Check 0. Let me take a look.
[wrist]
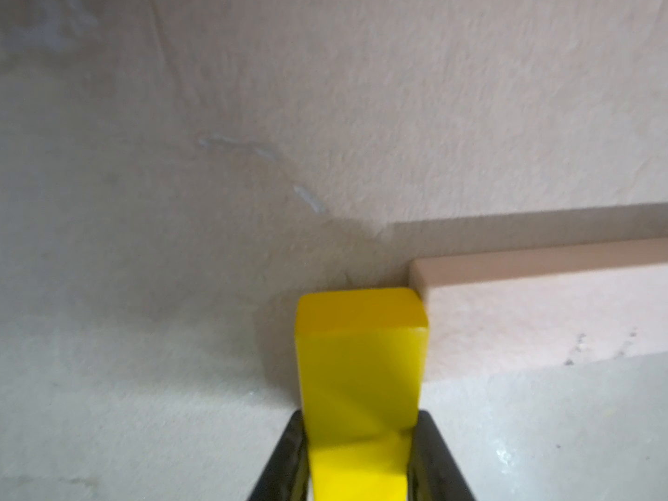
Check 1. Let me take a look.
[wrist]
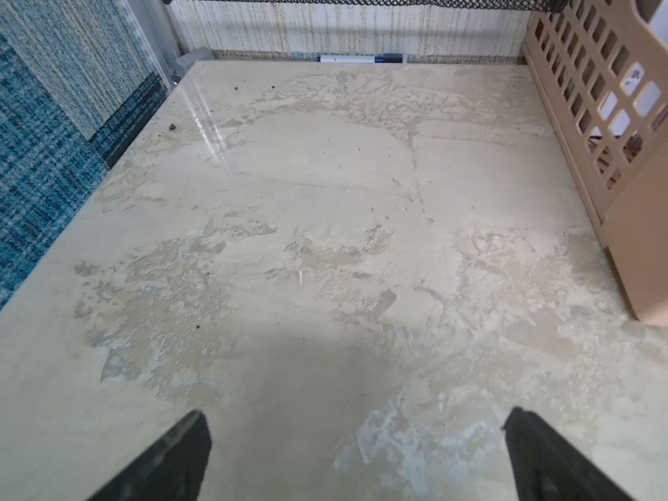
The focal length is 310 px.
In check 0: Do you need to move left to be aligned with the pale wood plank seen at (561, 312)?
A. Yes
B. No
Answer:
B
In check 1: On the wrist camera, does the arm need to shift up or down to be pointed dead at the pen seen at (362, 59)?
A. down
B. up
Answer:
B
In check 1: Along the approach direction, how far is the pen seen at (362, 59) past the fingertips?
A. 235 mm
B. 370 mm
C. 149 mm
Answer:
B
